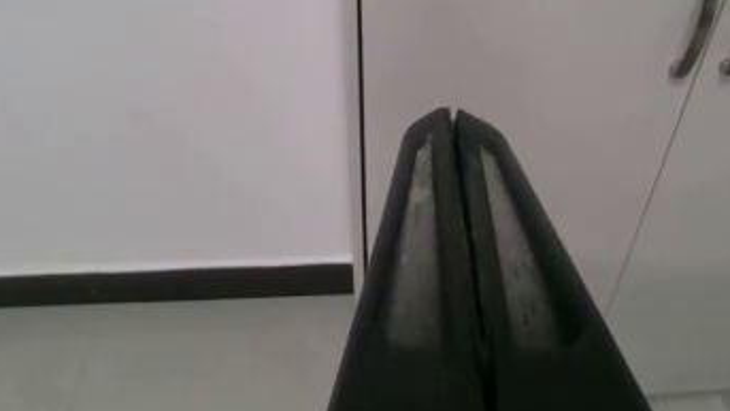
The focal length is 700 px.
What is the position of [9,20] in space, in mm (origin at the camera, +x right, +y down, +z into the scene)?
(-371, -194, 736)

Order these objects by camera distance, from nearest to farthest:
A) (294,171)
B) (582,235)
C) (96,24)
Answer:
1. (582,235)
2. (96,24)
3. (294,171)

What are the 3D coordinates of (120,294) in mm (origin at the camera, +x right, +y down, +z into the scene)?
(-361, 131, 1062)

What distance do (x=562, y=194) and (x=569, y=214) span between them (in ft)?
0.083

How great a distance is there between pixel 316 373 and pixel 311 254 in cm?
16.8

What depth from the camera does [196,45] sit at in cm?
76.4

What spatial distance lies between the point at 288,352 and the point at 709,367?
556mm

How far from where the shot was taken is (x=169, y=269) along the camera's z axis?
3.394ft

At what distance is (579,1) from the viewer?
1.411 ft

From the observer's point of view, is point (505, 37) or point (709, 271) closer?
point (505, 37)

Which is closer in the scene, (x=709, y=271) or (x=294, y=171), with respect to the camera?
(x=709, y=271)

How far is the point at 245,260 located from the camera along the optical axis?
1.035m

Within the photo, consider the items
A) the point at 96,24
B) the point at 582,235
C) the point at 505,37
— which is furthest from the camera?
the point at 96,24

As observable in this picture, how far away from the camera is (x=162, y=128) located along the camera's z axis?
33.46 inches

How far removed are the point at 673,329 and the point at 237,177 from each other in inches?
21.62

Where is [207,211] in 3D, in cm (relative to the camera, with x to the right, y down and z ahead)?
(-21.1, 0.7, 95.7)

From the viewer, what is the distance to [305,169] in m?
0.907

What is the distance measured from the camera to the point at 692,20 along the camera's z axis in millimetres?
447

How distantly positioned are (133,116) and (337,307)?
419 mm

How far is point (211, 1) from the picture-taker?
0.725 meters

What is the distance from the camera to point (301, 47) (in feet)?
2.528

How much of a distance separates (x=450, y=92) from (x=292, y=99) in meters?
0.378
